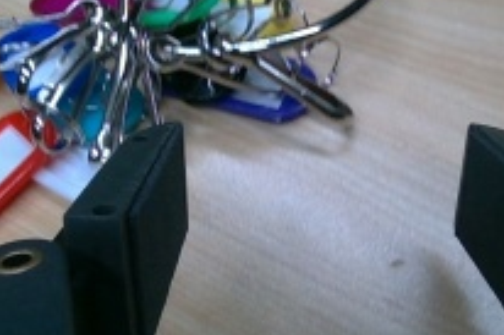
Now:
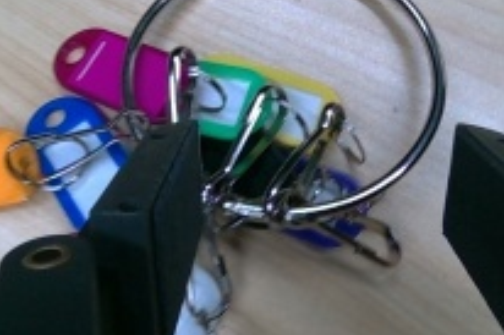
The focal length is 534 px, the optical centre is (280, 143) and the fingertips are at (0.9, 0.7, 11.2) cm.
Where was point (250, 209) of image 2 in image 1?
[189, 51]
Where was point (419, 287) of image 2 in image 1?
[378, 155]
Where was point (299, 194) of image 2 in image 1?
[236, 34]
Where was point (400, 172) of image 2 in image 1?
[339, 13]
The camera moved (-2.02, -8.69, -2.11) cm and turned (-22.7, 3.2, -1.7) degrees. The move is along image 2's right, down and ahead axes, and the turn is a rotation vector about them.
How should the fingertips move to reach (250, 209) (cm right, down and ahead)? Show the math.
In image 1: (189, 51)
Lens distortion: small
With the camera's turn undone = (189, 51) rotated by (22.7, -3.2, 1.7) degrees = (146, -204)
Shift in y = -204 - 209 = -413 px
Pixels from centre = -204 - 143 = -347 px
Depth = (focal length × move down - pixels from centre × move ahead) / shift = (534 × (-8.69) - (-347) × (-2.11)) / (-413) = (-4640.46 - 732.17) / (-413) = -5372.63 / (-413) = 13.0 cm
Right of the camera = (x - centre x) × depth / focal length = (250 - 280) × 13.0 / 534 = -0.7 cm
Down from the camera = (y - centre y) × depth / focal length = (209 - 143) × 13.0 / 534 = 1.6 cm
From the fingertips = (right, down, depth) - fingertips = (-0.7, 1.6, 13.0) - (0.9, 0.7, 11.2) = (-1.6, 0.9, 1.8) cm
Between the fingers? maybe
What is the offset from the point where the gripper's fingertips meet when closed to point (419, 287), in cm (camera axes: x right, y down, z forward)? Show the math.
In image 1: (378, 155)
Lens distortion: small
With the camera's turn undone = (378, 155) rotated by (22.7, -3.2, 1.7) degrees = (356, -63)
Shift in y = -63 - 287 = -350 px
Pixels from centre = -63 - 143 = -206 px
Depth = (focal length × move down - pixels from centre × move ahead) / shift = (534 × (-8.69) - (-206) × (-2.11)) / (-350) = (-4640.46 - 434.66) / (-350) = -5075.12 / (-350) = 14.5 cm
Right of the camera = (x - centre x) × depth / focal length = (419 - 280) × 14.5 / 534 = 3.8 cm
Down from the camera = (y - centre y) × depth / focal length = (287 - 143) × 14.5 / 534 = 3.9 cm
From the fingertips = (right, down, depth) - fingertips = (3.8, 3.9, 14.5) - (0.9, 0.7, 11.2) = (2.9, 3.2, 3.3) cm
Between the fingers? no
